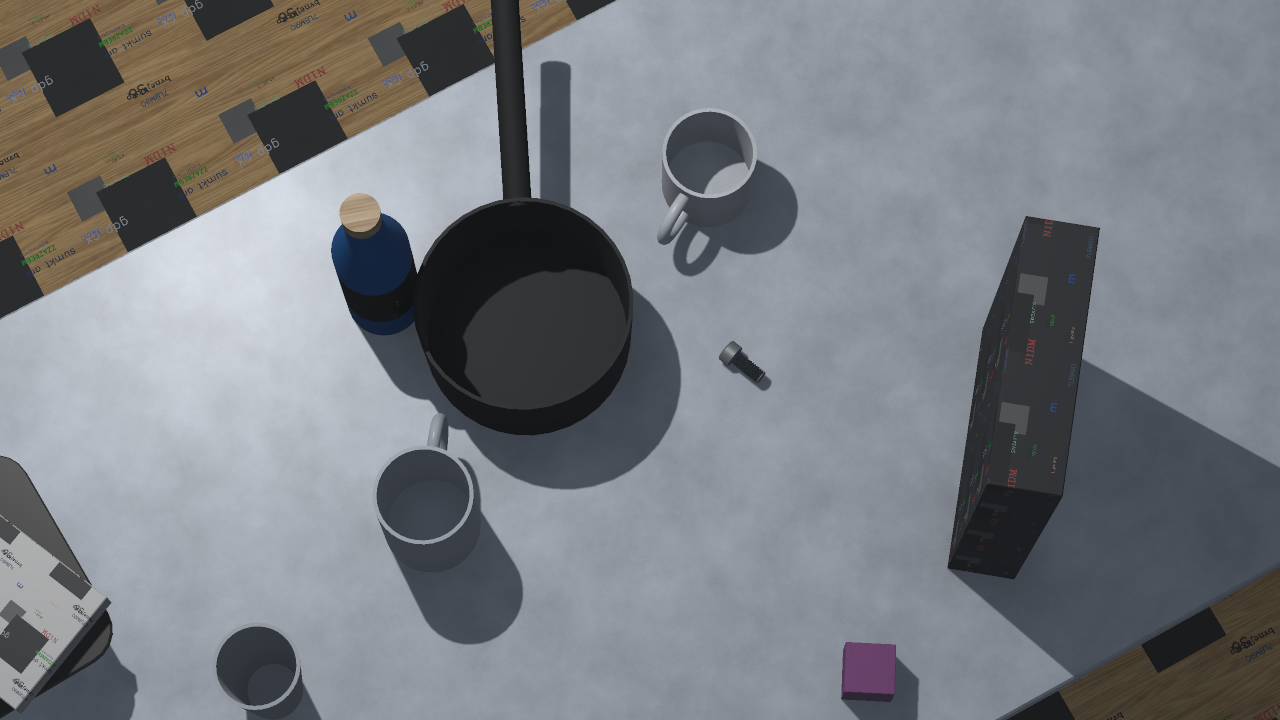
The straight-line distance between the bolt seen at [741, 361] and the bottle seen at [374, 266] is 0.32 meters.
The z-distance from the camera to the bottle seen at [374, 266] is 2.40 meters.
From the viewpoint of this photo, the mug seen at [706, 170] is 2.59 meters away.
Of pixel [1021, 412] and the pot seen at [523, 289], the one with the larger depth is the pot seen at [523, 289].
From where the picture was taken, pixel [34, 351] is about 2.55 meters away.
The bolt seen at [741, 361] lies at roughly 2.54 meters from the camera.
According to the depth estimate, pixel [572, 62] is 2.62 meters from the camera.
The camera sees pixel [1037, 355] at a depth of 2.24 meters.
